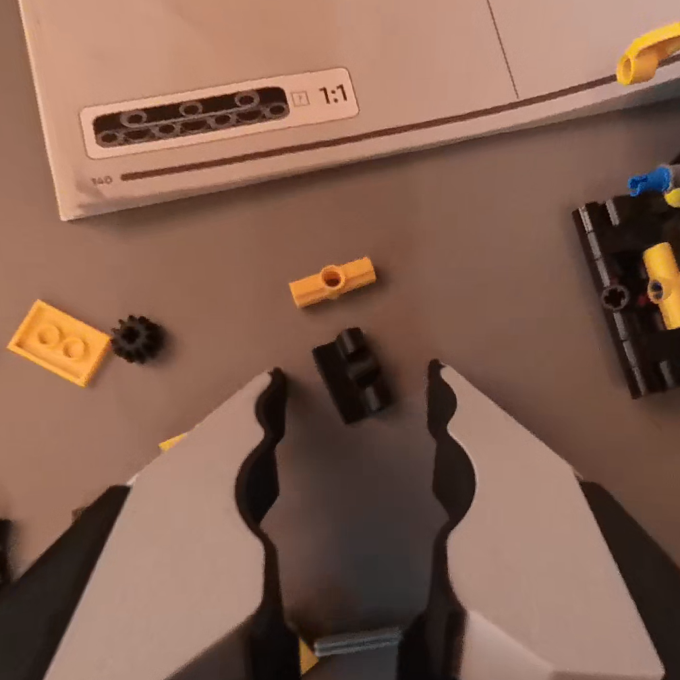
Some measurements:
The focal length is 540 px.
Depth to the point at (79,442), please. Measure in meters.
0.152

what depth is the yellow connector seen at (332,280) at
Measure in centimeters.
16.4

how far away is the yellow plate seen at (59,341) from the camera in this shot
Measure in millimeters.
158

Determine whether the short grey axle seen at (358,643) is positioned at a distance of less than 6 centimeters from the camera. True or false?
false

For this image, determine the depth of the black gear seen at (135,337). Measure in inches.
6.2

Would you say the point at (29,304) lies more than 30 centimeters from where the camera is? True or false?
false

